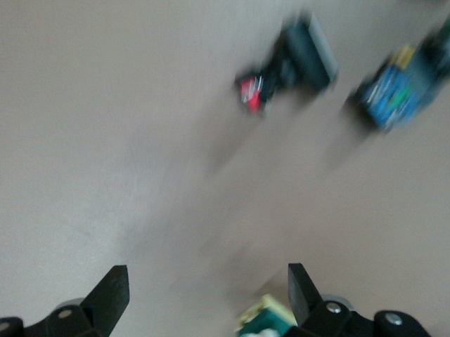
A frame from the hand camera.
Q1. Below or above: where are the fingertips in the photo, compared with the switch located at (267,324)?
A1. Above.

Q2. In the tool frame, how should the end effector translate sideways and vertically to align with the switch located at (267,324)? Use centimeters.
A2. Right by 4.8 cm and down by 8.9 cm.

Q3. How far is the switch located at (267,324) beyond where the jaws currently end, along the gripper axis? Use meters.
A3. About 0.070 m.

